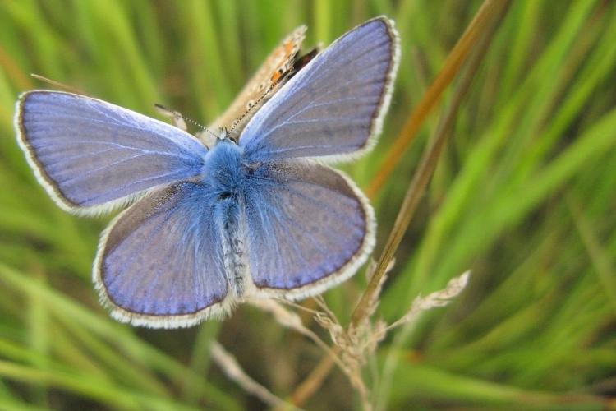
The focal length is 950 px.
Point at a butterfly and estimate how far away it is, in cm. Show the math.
Pixel: (222, 185)
Edge pixels: (64, 208), (376, 136)
Span in the image = √((376 - 64)² + (208 - 136)²) = 320 px
True span ≈ 2.5 cm
Depth = focal length × true span / span in the image = 950 × 2.5 / 320 = 7.4 cm
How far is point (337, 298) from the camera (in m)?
0.100
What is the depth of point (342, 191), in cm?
7.2
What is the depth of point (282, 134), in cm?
7.5
